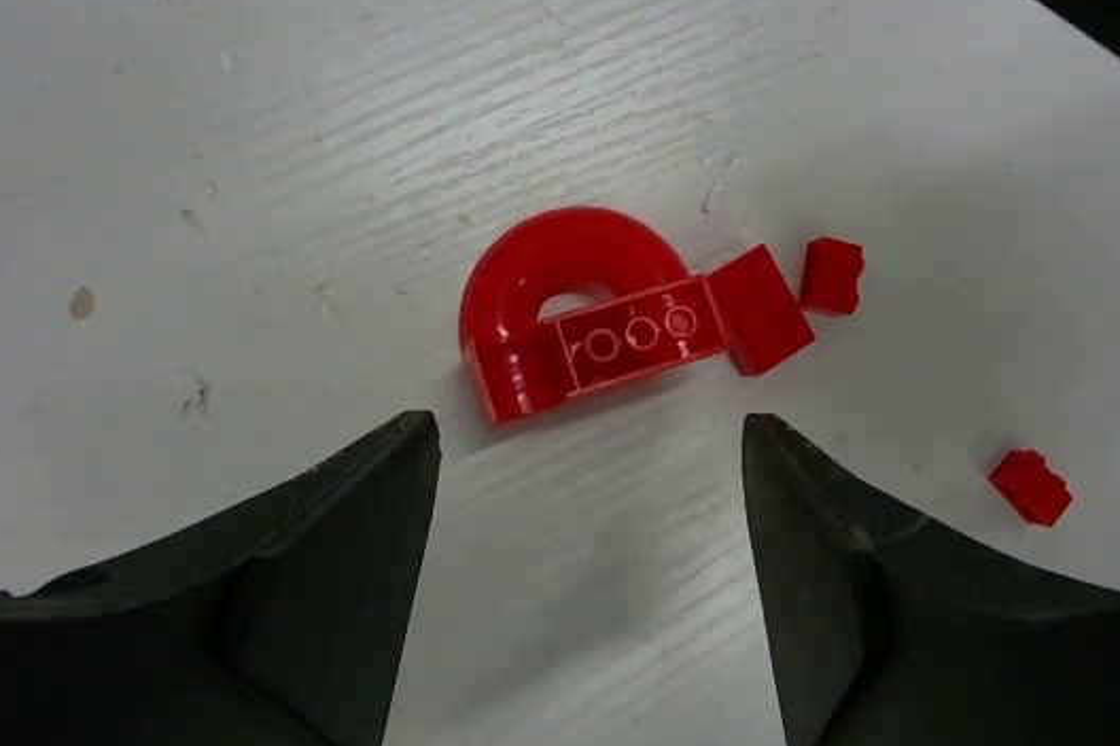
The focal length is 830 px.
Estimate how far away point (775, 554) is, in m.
0.121
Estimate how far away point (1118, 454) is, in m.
0.206
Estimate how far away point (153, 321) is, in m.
0.155
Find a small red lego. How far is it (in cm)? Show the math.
Position in the image: (1040, 496)
Edge pixels: (1004, 456), (1060, 517)
Size in the image = √((1060 - 1004)² + (517 - 456)²) = 83 px
Real size ≈ 1.9 cm
Distance = focal length × real size / size in the image = 830 × 1.9 / 83 = 19.0 cm
